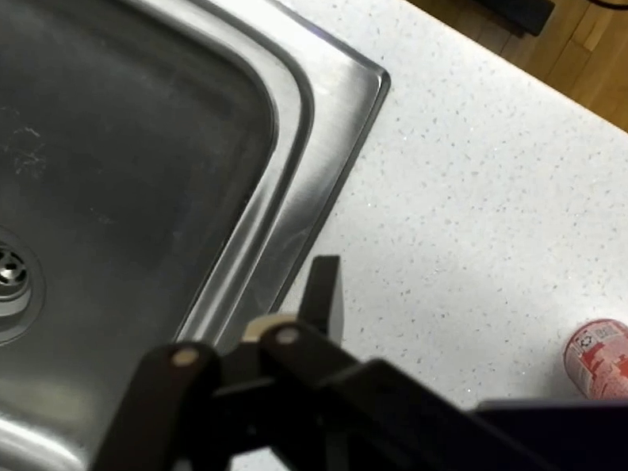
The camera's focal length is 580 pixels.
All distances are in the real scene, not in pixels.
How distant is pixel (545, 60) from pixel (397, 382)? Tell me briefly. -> My estimate is 1308mm.
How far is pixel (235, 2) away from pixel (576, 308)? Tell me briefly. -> roughly 312mm
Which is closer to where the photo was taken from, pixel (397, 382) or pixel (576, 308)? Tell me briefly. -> I'd say pixel (397, 382).
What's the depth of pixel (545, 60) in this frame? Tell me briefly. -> About 1230mm from the camera.
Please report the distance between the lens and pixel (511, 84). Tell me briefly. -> 370mm or so.
